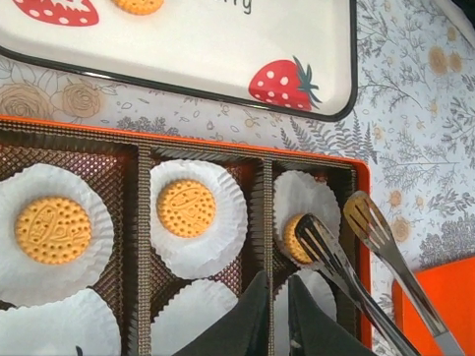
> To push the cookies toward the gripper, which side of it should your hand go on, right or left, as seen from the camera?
Left
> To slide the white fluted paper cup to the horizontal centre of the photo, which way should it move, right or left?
Right
